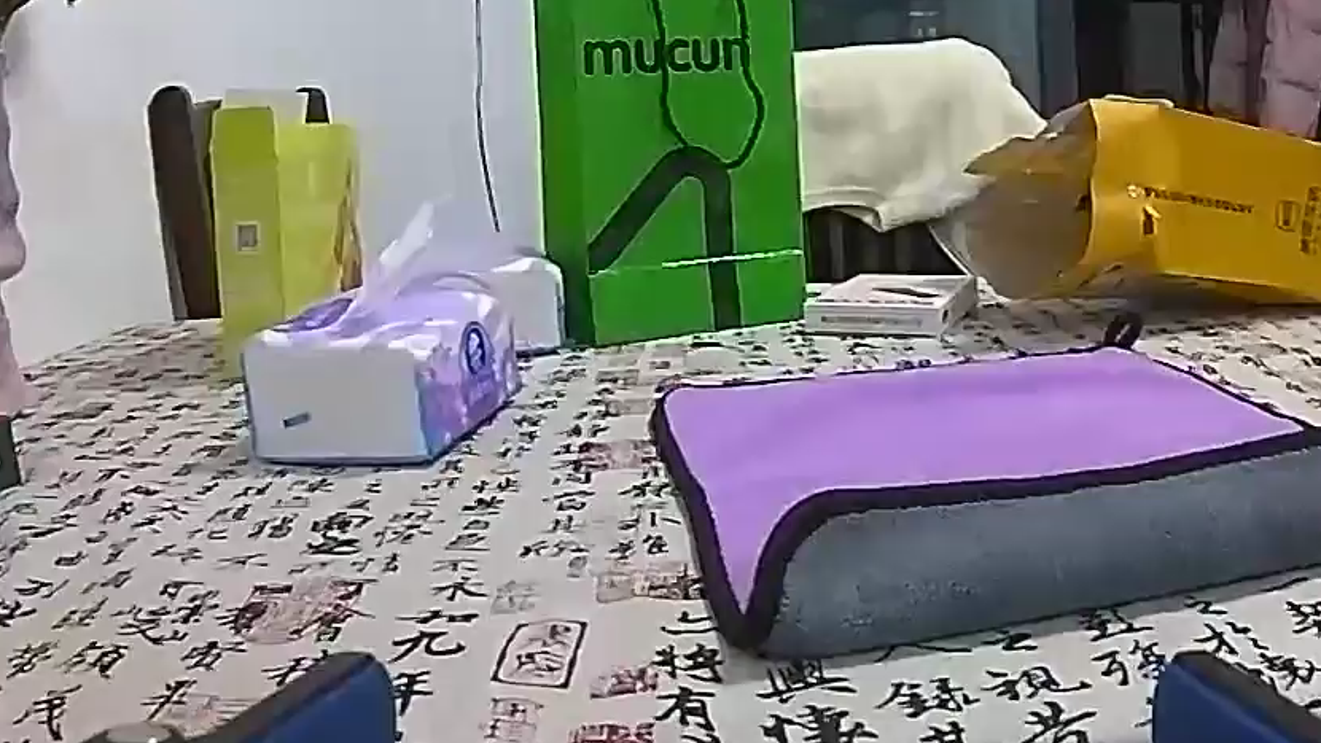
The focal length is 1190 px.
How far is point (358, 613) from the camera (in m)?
0.363
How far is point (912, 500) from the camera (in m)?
0.358
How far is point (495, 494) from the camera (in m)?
0.492
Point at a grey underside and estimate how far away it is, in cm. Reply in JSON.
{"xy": [884, 576], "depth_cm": 33.5}
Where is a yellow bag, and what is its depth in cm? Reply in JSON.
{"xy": [1122, 196], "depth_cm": 71.4}
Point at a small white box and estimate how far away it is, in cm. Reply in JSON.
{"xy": [876, 304], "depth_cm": 80.9}
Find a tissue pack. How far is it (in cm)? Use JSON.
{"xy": [371, 376], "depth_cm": 52.2}
